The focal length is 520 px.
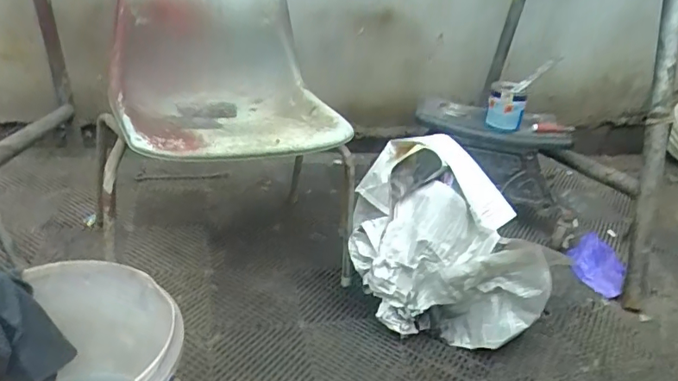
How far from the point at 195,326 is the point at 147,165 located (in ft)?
2.437

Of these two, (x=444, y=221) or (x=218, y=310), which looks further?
(x=218, y=310)

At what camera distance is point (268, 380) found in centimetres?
101.2

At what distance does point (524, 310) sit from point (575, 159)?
1.726 feet

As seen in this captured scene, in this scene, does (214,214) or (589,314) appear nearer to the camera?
(589,314)

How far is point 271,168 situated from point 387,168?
62.7 cm

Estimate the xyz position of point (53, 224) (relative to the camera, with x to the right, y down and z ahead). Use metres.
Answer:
(-0.741, 0.088, 1.348)

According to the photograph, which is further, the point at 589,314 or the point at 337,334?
the point at 589,314

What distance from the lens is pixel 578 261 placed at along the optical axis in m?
1.343

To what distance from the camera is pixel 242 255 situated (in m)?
1.433

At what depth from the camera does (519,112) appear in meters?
1.402

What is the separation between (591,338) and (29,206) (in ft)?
4.808

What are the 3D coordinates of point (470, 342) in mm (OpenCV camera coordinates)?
(281, 326, 1113)

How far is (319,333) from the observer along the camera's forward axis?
1131mm

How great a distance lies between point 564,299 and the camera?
1.348 m

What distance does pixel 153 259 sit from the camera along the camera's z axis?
1255 millimetres

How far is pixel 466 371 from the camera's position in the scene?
3.588ft

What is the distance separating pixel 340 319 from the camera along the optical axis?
1173 millimetres

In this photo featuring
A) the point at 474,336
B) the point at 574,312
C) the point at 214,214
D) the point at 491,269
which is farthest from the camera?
the point at 214,214

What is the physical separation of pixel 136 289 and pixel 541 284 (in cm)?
74.2

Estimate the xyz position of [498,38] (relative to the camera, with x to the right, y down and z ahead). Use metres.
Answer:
(0.594, -0.569, 1.944)

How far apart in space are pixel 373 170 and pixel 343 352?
42.4 cm

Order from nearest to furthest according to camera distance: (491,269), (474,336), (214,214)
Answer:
(491,269)
(474,336)
(214,214)
